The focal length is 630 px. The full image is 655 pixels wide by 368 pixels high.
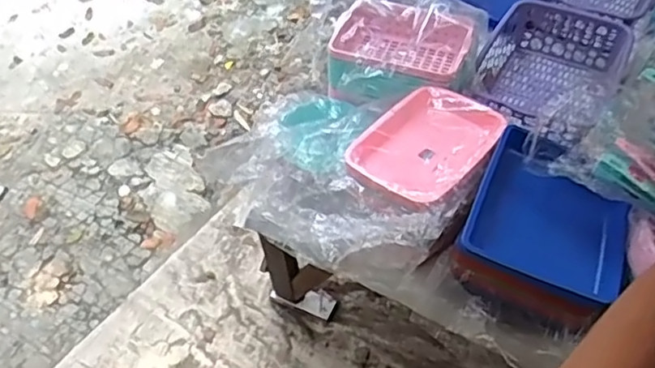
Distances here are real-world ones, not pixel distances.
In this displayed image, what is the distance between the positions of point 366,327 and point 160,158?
885mm

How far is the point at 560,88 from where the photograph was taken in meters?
1.575

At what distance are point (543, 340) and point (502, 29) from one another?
86.4 centimetres

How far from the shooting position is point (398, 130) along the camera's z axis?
1248 mm

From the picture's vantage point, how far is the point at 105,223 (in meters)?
1.894

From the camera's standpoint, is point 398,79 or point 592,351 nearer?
point 592,351

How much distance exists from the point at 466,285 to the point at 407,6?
67.4 centimetres

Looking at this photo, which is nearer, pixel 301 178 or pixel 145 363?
pixel 301 178

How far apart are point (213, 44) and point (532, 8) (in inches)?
49.81

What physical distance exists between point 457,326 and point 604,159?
16.22 inches

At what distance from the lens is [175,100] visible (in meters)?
2.243

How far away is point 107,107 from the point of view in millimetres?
2231

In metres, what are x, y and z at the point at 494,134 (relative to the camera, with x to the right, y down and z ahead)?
(0.325, -0.096, 1.222)

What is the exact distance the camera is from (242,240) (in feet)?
6.010

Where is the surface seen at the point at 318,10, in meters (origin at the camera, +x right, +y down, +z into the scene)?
(-0.021, -0.389, 1.410)

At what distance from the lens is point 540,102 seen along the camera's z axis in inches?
60.90

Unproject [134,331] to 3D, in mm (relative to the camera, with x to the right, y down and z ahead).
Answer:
(-506, 387, 1639)

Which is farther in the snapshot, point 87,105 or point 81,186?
point 87,105

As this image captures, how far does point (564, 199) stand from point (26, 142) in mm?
1771

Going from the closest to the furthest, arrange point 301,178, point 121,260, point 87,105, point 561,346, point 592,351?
point 592,351
point 561,346
point 301,178
point 121,260
point 87,105

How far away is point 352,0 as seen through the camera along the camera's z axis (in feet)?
4.645

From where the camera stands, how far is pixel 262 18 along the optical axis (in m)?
2.502

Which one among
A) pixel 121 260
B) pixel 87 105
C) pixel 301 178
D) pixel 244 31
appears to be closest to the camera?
pixel 301 178
